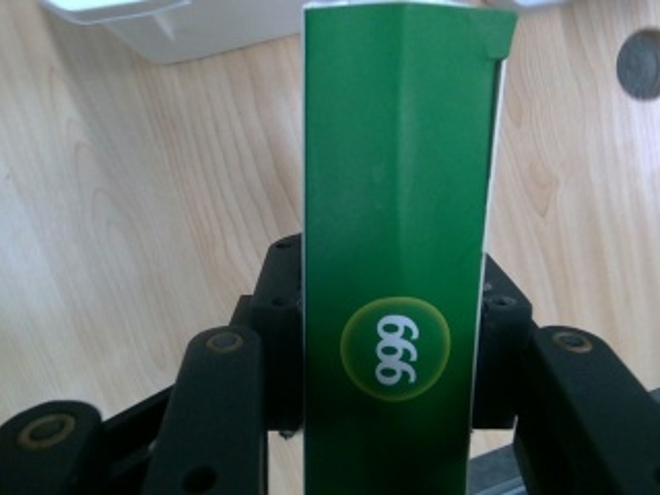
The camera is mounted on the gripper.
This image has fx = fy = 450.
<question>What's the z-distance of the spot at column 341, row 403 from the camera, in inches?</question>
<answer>3.0 inches</answer>
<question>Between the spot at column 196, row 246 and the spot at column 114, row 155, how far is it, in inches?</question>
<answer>3.0 inches</answer>
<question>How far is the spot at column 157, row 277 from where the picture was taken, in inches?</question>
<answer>11.7 inches</answer>
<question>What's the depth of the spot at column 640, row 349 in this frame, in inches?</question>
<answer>13.8 inches</answer>
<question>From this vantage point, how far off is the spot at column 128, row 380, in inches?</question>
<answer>12.0 inches</answer>
